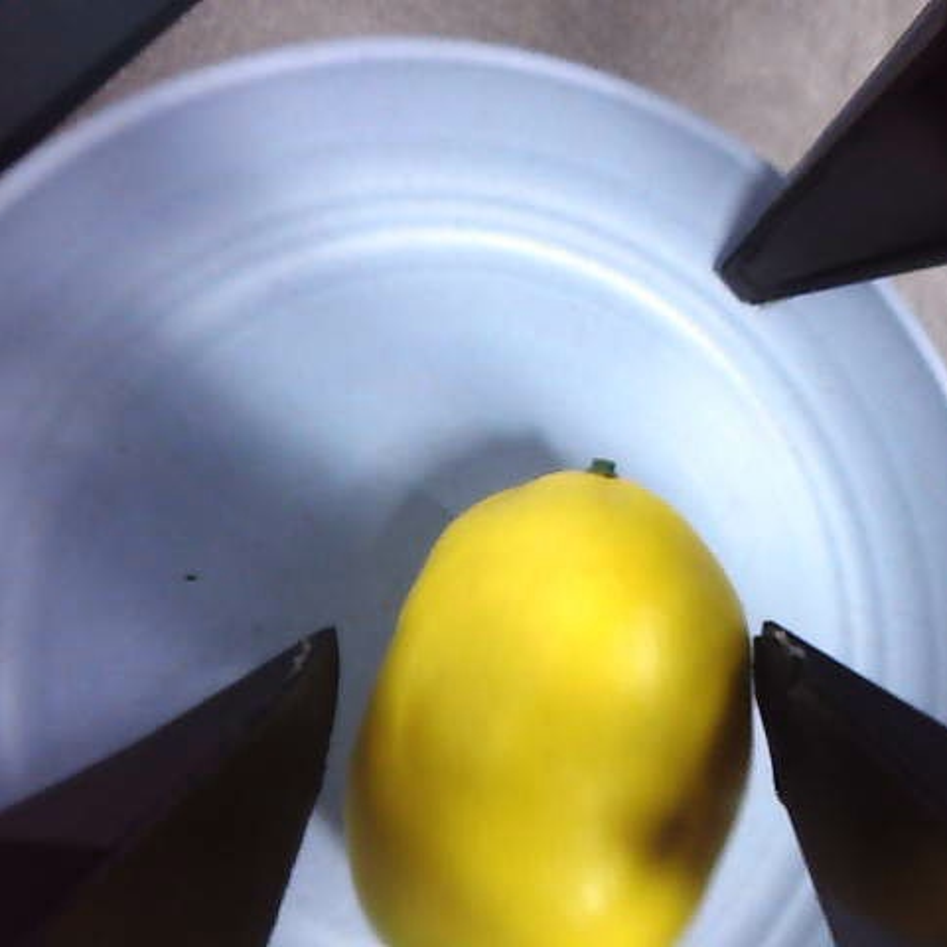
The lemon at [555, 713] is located 2.2 centimeters from the end effector's fingertips.
